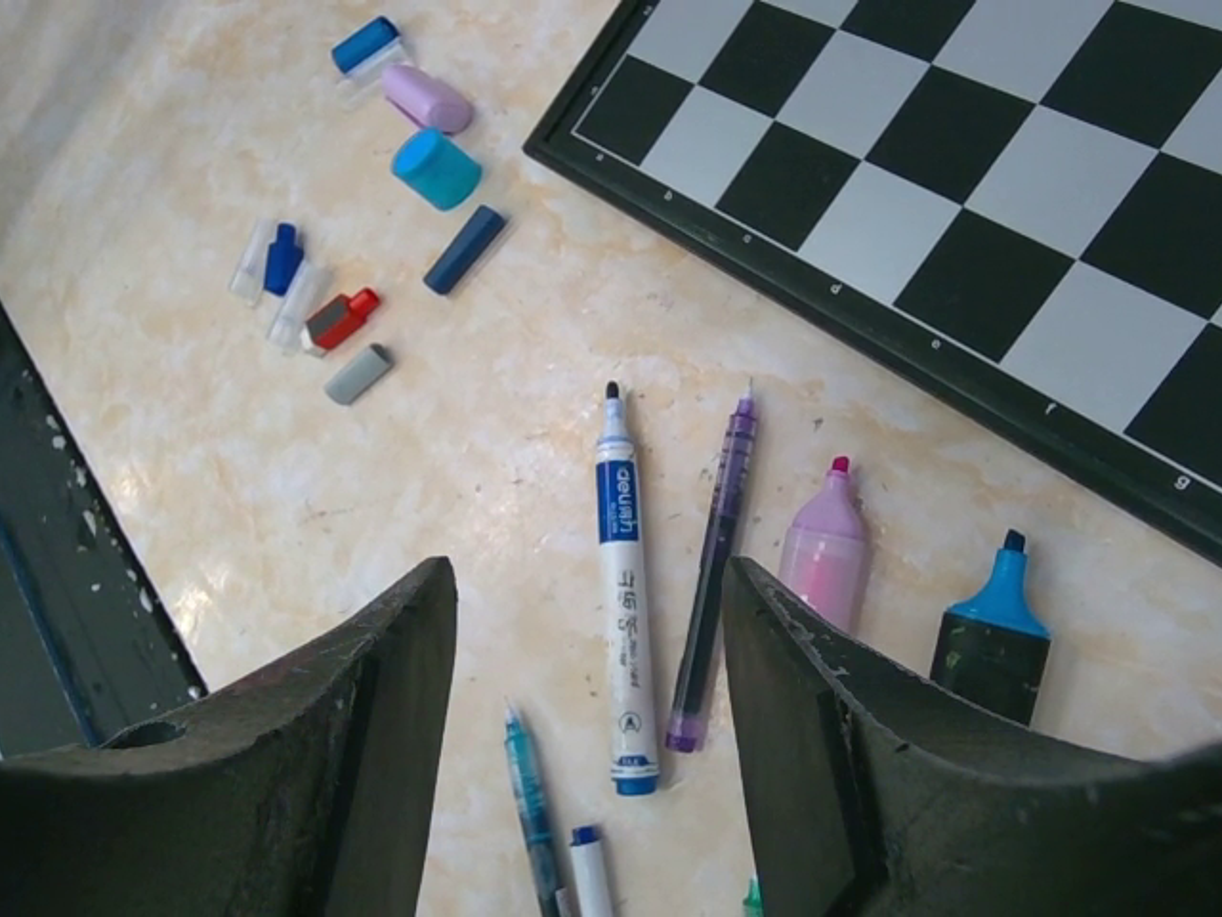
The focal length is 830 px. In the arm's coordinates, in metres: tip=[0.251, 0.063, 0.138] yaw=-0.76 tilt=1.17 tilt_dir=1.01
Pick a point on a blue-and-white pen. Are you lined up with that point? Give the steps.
Blue-and-white pen: at (636, 765)
Going straight down, the gripper lands at: (765, 623)
Error right in the image: about -0.041 m
Error up in the image: about -0.043 m
Image right, in the arm's axes = (cos(yaw), sin(yaw)) = (cos(-0.76), sin(-0.76)) = (0.725, -0.689)
Image up, in the arm's axes = (-sin(yaw), cos(yaw)) = (0.689, 0.725)
Move = error right * image right + error up * image up = -0.041 * (0.725, -0.689) + (-0.043) * (0.689, 0.725) = (-0.059, -0.003) m
Target = tip + move = (0.251, 0.063) + (-0.059, -0.003) = (0.192, 0.060) m
Distance to move = sqrt((-0.059)^2 + (-0.003)^2) = 0.059 m
Lined up (within 0.02 m)? 0.059 >= 0.02, so no
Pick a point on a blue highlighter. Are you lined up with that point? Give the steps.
Blue highlighter: at (990, 658)
Going straight down, the gripper lands at: (765, 623)
Error right in the image: about 0.064 m
Error up in the image: about -0.012 m
Image right, in the arm's axes = (cos(yaw), sin(yaw)) = (cos(-0.76), sin(-0.76)) = (0.725, -0.689)
Image up, in the arm's axes = (-sin(yaw), cos(yaw)) = (0.689, 0.725)
Move = error right * image right + error up * image up = 0.064 * (0.725, -0.689) + (-0.012) * (0.689, 0.725) = (0.038, -0.053) m
Target = tip + move = (0.251, 0.063) + (0.038, -0.053) = (0.289, 0.010) m
Distance to move = sqrt(0.038^2 + (-0.053)^2) = 0.065 m
Lined up (within 0.02 m)? 0.065 >= 0.02, so no
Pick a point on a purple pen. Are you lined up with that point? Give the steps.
Purple pen: at (686, 725)
Going straight down, the gripper lands at: (765, 623)
Error right in the image: about -0.026 m
Error up in the image: about -0.031 m
Image right, in the arm's axes = (cos(yaw), sin(yaw)) = (cos(-0.76), sin(-0.76)) = (0.725, -0.689)
Image up, in the arm's axes = (-sin(yaw), cos(yaw)) = (0.689, 0.725)
Move = error right * image right + error up * image up = -0.026 * (0.725, -0.689) + (-0.031) * (0.689, 0.725) = (-0.040, -0.005) m
Target = tip + move = (0.251, 0.063) + (-0.040, -0.005) = (0.211, 0.058) m
Distance to move = sqrt((-0.040)^2 + (-0.005)^2) = 0.040 m
Lined up (within 0.02 m)? 0.040 >= 0.02, so no
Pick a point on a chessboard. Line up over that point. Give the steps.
Chessboard: at (1074, 195)
Going straight down, the gripper lands at: (765, 623)
Error right in the image: about 0.099 m
Error up in the image: about 0.113 m
Image right, in the arm's axes = (cos(yaw), sin(yaw)) = (cos(-0.76), sin(-0.76)) = (0.725, -0.689)
Image up, in the arm's axes = (-sin(yaw), cos(yaw)) = (0.689, 0.725)
Move = error right * image right + error up * image up = 0.099 * (0.725, -0.689) + 0.113 * (0.689, 0.725) = (0.150, 0.014) m
Target = tip + move = (0.251, 0.063) + (0.150, 0.014) = (0.401, 0.077) m
Distance to move = sqrt(0.150^2 + 0.014^2) = 0.151 m
Already lined up (within 0.02 m)? 0.151 >= 0.02, so no
